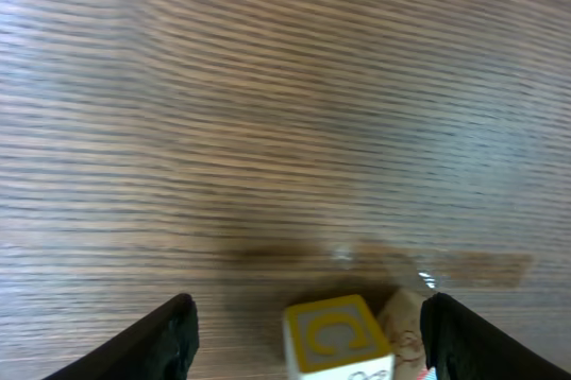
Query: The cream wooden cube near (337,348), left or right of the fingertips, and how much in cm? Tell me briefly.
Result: 0.8 centimetres to the right or so.
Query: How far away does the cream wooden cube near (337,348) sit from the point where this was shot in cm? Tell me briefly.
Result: 10.7 centimetres, roughly.
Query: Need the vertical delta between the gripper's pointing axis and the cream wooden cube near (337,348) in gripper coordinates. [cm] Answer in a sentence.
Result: It's 1.9 centimetres down.
